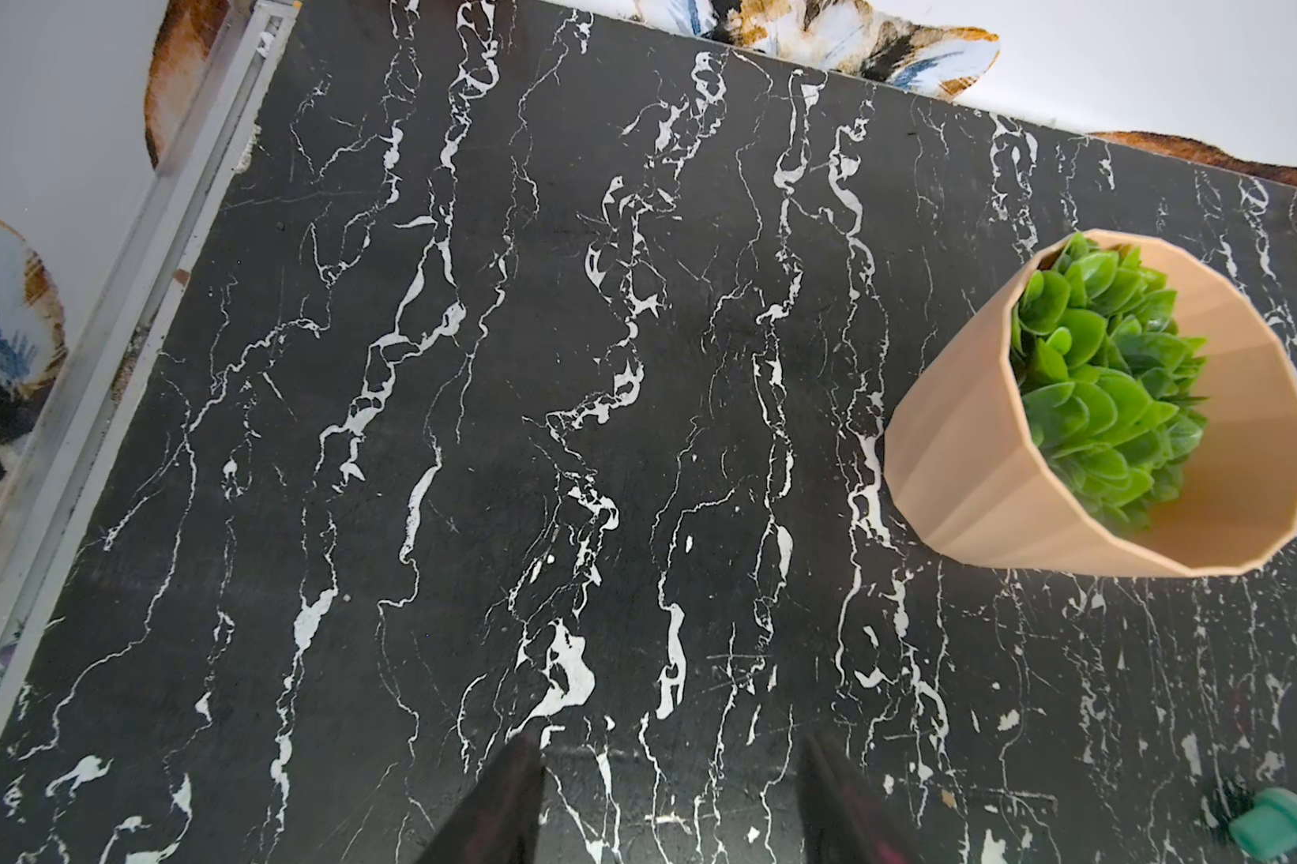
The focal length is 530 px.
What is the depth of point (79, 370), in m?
0.30
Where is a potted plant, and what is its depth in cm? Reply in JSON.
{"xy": [1089, 475], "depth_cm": 20.4}
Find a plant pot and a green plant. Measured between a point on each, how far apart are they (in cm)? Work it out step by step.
Plant pot: at (984, 501), depth ≈ 22.1 cm
Green plant: at (1105, 366), depth ≈ 19.8 cm
Gap across the image ≈ 5.8 cm
Depth gap = 22.1 - 19.8 = 2.3 cm
Total distance = √(gap across the image² + depth gap²) = √(5.8² + 2.3²) = 6.2 cm
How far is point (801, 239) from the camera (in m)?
0.34
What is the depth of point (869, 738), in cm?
27.1
